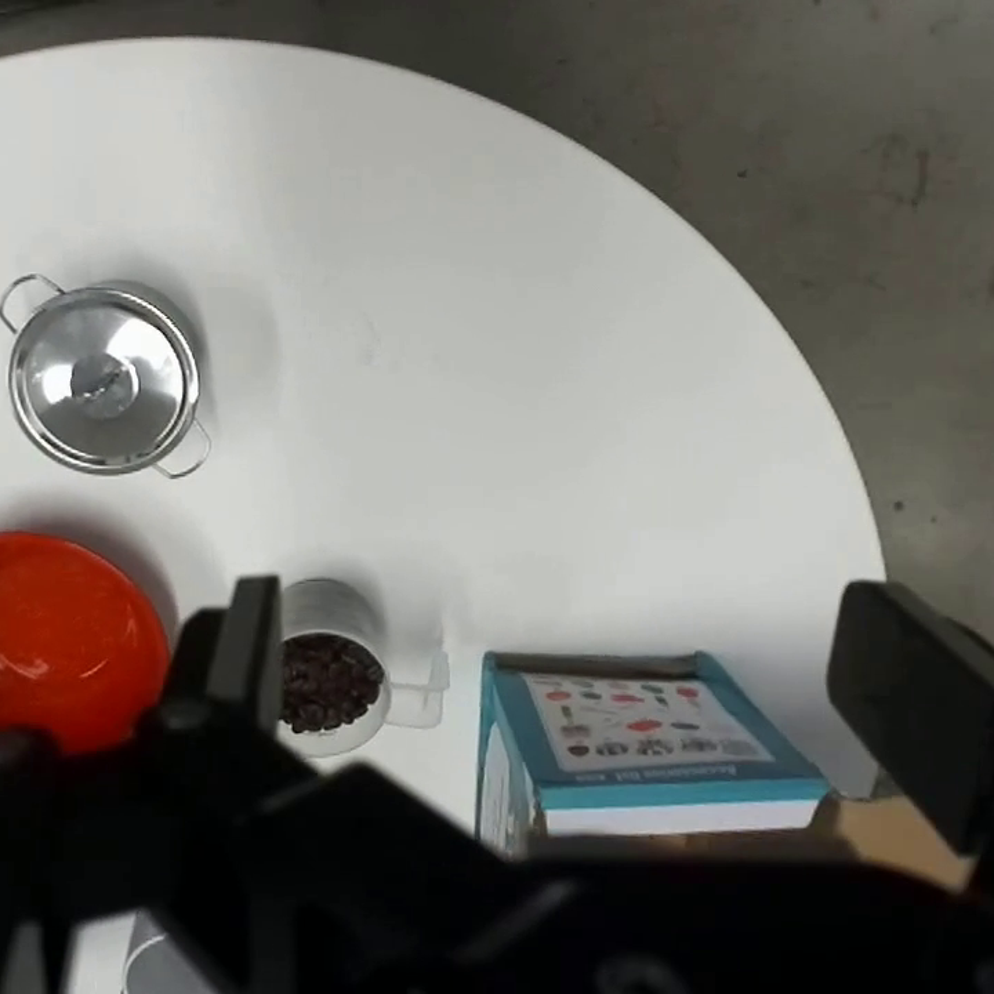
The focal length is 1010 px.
- the move from the shiny metal pot at pixel (106, 388) to the handle at pixel (21, 280) in camera left/right, up/down, forward/back?
- 6.0 centimeters to the left / 6.6 centimeters up / 4.5 centimeters forward
- Fingers open to 15 centimeters. Is the shiny metal pot at pixel (106, 388) too wide for them?
- no
